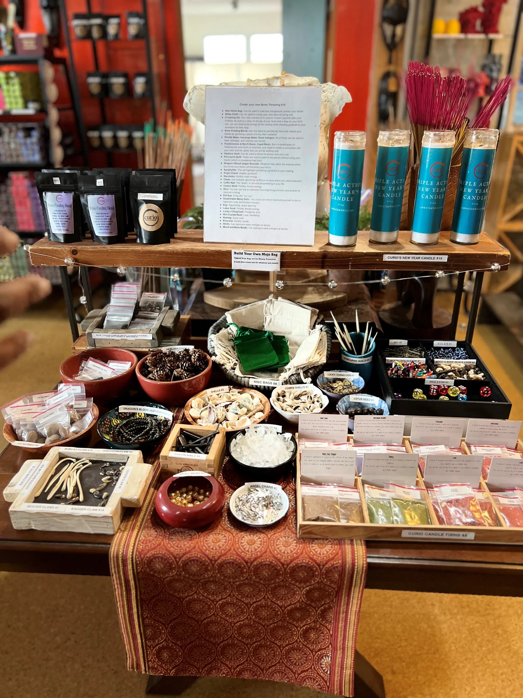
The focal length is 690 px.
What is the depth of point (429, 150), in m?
1.173
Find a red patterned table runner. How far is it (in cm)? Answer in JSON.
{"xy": [237, 599], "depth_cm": 106.1}
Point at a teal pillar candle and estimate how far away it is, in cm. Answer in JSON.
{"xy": [346, 187], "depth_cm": 118.9}
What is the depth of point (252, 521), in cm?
108.1
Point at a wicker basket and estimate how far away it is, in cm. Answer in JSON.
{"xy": [245, 380], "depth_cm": 132.6}
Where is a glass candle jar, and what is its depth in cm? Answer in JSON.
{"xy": [473, 184], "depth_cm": 119.8}
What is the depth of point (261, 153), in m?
1.227
